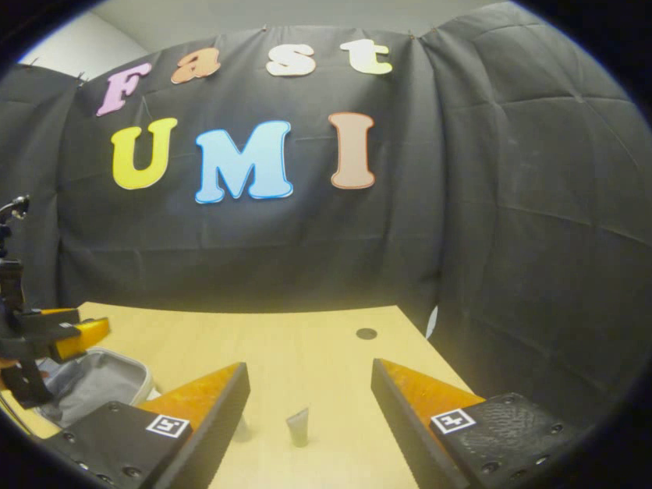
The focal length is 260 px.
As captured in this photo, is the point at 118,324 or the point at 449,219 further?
the point at 449,219

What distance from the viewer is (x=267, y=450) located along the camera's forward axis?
0.259 m

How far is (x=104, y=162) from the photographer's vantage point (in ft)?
2.319

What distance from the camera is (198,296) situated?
837 millimetres

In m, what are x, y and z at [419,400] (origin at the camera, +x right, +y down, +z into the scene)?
(0.042, 0.072, 0.084)

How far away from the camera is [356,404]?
37.9 centimetres

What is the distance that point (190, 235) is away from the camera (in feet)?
2.646

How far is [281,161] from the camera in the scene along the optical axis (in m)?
0.781

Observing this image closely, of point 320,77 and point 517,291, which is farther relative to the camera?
point 320,77

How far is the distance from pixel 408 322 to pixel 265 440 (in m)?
0.540

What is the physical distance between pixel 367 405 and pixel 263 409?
19.1 cm

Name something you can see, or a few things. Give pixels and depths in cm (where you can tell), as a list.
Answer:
- suitcase [93,383]
- table [292,348]: 56.2 cm
- small tube [298,426]: 23.5 cm

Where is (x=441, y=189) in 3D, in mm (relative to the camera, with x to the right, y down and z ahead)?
(388, -219, 791)

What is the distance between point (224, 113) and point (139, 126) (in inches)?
14.68

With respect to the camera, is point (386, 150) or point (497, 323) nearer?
point (497, 323)

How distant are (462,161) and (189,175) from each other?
90.1cm

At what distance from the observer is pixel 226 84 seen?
0.717m

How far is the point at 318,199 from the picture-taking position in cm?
81.0
